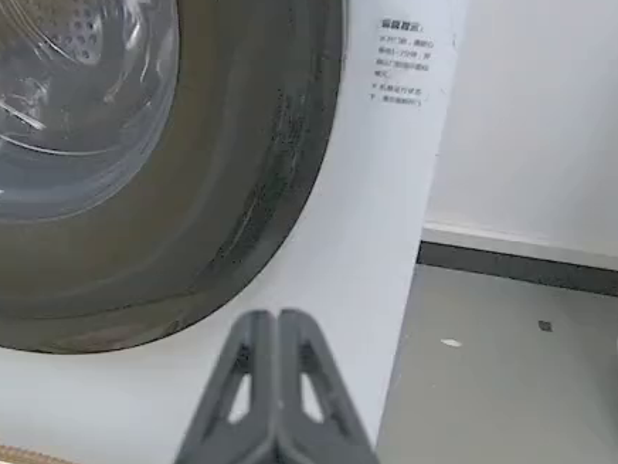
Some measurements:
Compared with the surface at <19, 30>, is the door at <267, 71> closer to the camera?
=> Yep.
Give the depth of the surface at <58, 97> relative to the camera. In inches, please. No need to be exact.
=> Approximately 19 in.
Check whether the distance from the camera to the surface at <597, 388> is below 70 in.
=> Yep.
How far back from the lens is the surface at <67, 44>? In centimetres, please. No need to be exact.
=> Approximately 47 cm.
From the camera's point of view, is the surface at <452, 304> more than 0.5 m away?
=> Yep.
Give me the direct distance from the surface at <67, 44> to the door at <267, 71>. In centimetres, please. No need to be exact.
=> Approximately 18 cm.
